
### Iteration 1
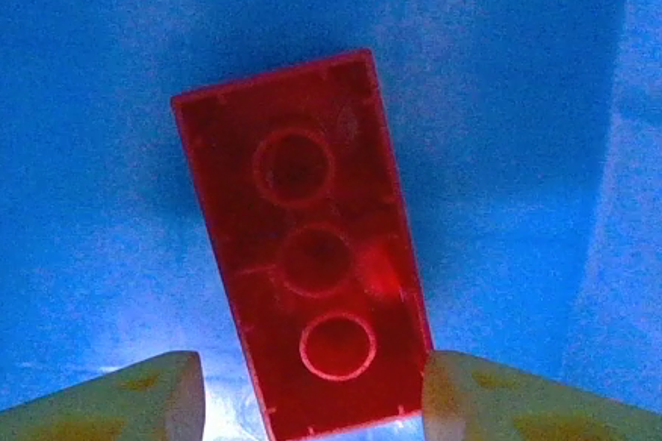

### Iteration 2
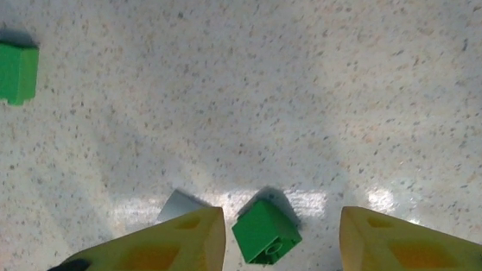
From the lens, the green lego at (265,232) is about 0.23 metres away.
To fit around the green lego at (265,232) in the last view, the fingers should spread 0.04 metres.
